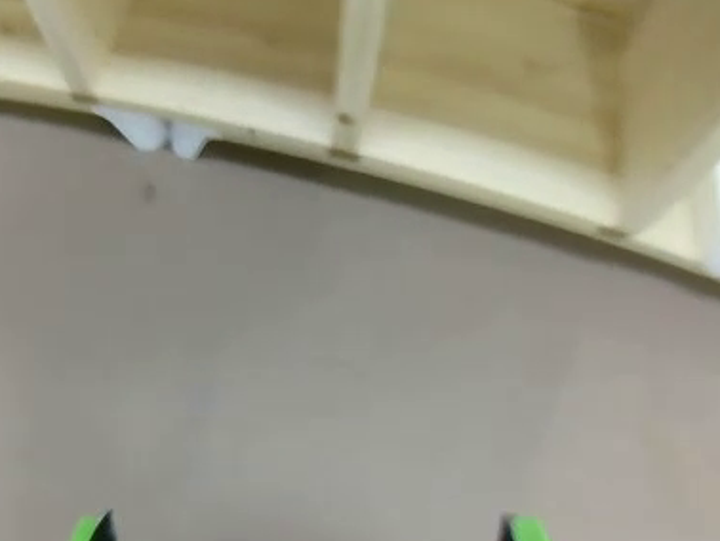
Nearer to camera: point (96, 450), or point (63, 162)?
(A) point (96, 450) (B) point (63, 162)
(A)
How far apart are point (63, 162) and point (61, 448) in real space, point to point?
(A) 79 millimetres (B) 375 millimetres (C) 223 millimetres (D) 132 millimetres
(C)
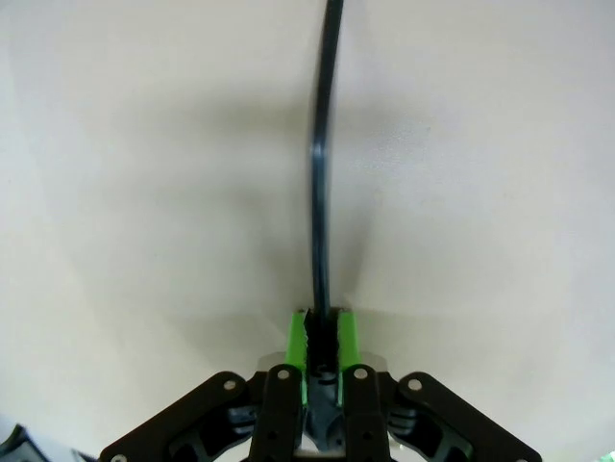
Nearer to camera: point (146, 28), or point (541, 358)?
(A) point (541, 358) (B) point (146, 28)
(B)
How far apart are point (146, 28) and point (256, 260) in real space, point to point?
(A) 191 millimetres (B) 116 millimetres (C) 71 millimetres (D) 43 millimetres
(B)
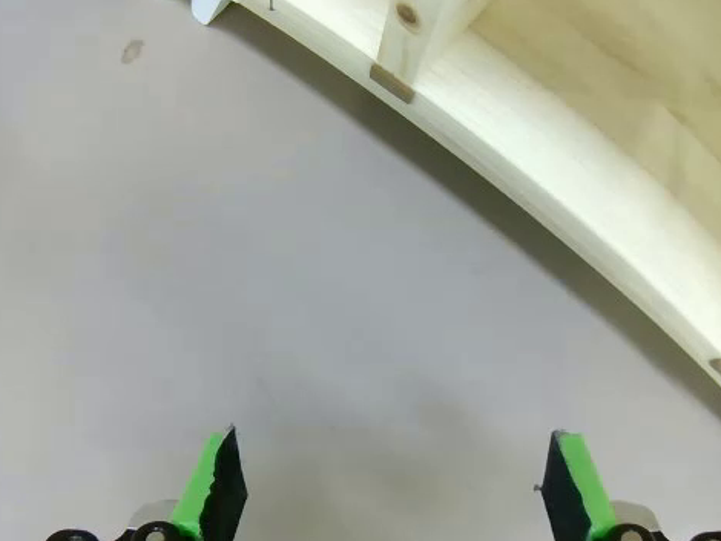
How far apart are point (266, 480) and point (218, 108) in real space, point to point?
(A) 85 millimetres (B) 183 millimetres
(B)
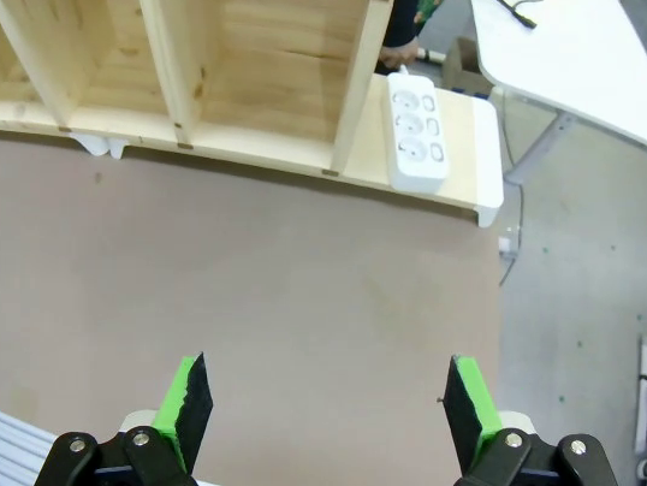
How far apart are point (589, 359) and point (321, 220) in real space, point to point?
(A) 1496 millimetres (B) 803 millimetres
(A)
